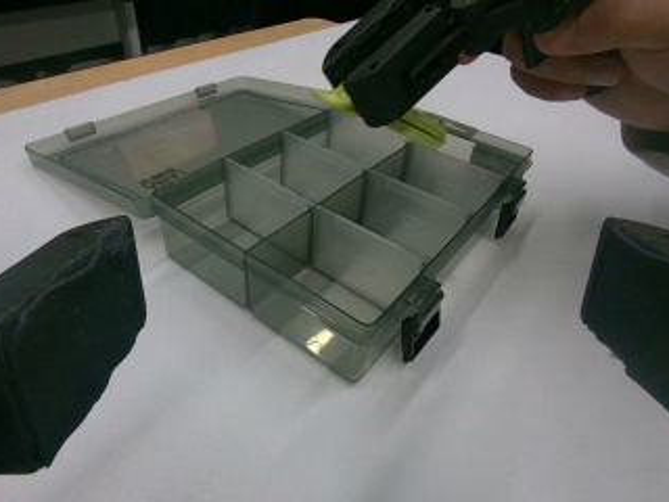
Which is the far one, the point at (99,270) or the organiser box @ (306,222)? organiser box @ (306,222)
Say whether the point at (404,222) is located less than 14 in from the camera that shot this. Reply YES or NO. YES
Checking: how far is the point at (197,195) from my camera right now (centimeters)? 24.2
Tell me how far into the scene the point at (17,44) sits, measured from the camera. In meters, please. 1.423
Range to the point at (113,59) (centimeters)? 167.7
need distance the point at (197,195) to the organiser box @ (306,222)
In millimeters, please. 64
